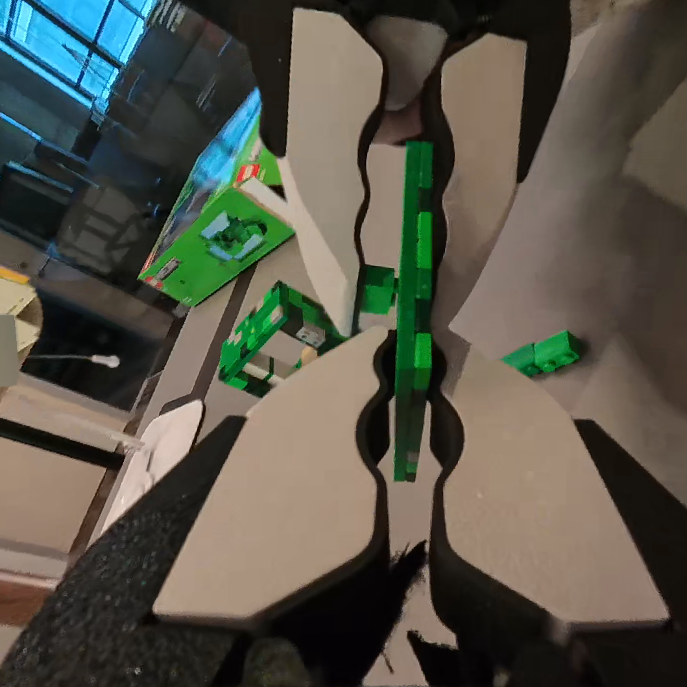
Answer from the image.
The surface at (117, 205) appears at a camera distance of 440 cm.
